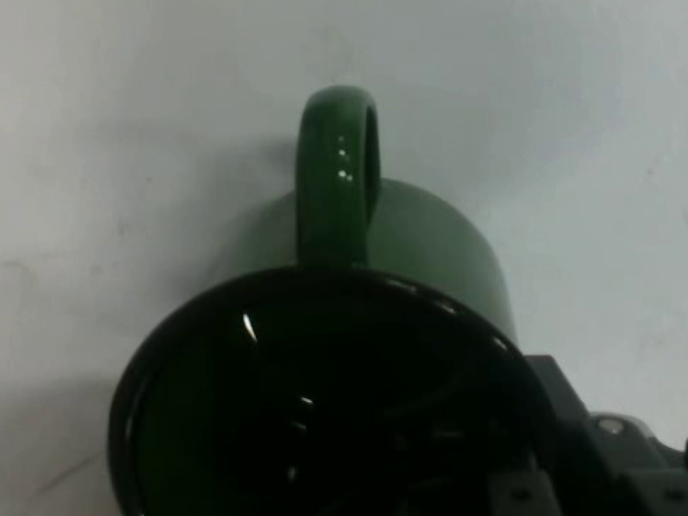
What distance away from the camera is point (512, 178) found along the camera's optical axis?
255mm

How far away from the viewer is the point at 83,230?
0.26 m

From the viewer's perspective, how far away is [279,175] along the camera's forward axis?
0.843 feet

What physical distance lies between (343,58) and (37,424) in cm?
15.1

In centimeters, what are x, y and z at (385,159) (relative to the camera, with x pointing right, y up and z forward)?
(1.2, 2.9, 25.5)

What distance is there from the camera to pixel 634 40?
243 mm

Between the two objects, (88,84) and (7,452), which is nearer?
(88,84)

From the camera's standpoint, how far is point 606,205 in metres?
0.26

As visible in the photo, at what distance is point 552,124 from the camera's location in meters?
0.25

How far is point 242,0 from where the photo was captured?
244 millimetres

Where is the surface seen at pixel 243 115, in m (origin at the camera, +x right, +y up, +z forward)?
(-0.029, 0.042, 0.253)

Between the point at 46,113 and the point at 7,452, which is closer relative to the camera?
the point at 46,113

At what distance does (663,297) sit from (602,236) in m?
0.03

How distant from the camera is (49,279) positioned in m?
0.27

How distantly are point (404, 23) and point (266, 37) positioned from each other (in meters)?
0.04

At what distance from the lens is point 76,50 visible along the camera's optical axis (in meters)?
0.25

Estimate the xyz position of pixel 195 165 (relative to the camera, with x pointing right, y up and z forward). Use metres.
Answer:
(-0.044, 0.028, 0.257)

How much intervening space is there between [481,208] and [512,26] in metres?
0.05

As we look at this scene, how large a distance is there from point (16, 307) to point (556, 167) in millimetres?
170

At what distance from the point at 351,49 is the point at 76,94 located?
0.08 metres
